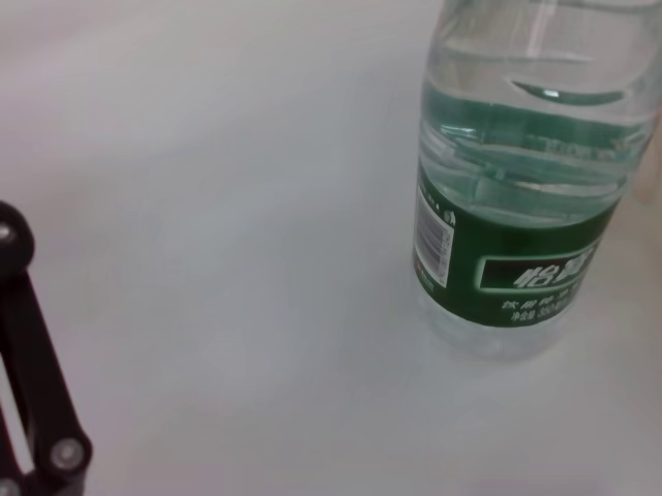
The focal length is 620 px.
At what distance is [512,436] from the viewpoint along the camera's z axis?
21.6cm

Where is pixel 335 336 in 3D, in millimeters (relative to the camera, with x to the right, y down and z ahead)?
(-1, 34, 243)

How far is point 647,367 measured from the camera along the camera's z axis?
0.749ft

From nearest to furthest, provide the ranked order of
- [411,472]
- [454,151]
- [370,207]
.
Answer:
[454,151] < [411,472] < [370,207]

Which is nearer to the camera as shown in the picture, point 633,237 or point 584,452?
point 584,452

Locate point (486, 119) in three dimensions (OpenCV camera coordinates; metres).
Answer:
(0.037, -0.032, 0.156)

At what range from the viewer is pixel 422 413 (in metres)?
0.223

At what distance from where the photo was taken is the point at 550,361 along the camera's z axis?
0.232m

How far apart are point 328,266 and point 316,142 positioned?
0.247ft

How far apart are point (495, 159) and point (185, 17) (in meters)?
0.282

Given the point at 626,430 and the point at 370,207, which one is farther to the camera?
the point at 370,207

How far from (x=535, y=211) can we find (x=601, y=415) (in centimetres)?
9.6

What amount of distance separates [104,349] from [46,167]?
113mm

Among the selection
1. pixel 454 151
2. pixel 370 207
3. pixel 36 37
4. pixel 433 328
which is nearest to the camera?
pixel 454 151

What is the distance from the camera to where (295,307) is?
0.828ft

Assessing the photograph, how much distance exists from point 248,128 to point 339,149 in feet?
0.162

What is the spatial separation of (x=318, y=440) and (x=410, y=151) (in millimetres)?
146

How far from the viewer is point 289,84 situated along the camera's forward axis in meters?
0.336

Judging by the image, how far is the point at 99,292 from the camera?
262 millimetres

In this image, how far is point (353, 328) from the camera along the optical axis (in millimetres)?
245

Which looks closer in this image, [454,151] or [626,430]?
[454,151]

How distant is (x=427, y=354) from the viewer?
0.236m

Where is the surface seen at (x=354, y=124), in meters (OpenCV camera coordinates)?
(0.008, -0.063, 0.315)
